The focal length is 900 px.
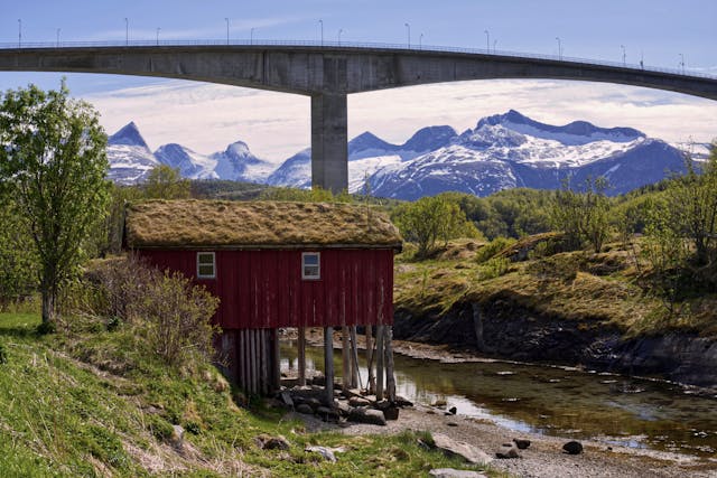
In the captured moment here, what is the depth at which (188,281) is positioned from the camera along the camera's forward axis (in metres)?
31.1

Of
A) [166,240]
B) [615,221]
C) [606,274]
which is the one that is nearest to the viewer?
[166,240]

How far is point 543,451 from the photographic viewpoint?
28.9 meters

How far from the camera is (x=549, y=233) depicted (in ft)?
222

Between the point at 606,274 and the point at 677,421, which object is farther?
the point at 606,274

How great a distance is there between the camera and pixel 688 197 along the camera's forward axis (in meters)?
48.6

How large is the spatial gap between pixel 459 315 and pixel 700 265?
14775 millimetres

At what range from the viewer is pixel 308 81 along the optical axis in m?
75.4

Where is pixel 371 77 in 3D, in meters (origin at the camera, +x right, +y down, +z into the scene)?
(1.12, -13.96, 78.12)

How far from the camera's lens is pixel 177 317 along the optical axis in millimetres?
26156

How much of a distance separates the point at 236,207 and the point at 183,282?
5516mm

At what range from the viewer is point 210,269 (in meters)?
32.2

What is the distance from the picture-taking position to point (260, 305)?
32.3m

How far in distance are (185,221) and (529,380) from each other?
19175 millimetres

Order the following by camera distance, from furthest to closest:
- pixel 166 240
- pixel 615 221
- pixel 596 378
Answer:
pixel 615 221 > pixel 596 378 > pixel 166 240

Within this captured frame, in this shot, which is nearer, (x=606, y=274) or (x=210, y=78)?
(x=606, y=274)

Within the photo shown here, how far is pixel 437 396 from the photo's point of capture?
129 feet

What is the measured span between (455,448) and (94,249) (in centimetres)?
3125

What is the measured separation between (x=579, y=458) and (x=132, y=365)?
14.0 m

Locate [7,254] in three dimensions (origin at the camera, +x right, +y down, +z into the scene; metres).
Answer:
(-10.76, 0.48, 27.66)

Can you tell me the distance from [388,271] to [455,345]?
863 inches

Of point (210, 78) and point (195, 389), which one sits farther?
point (210, 78)

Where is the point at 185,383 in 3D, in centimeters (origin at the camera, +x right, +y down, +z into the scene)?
(-475, 396, 2477)
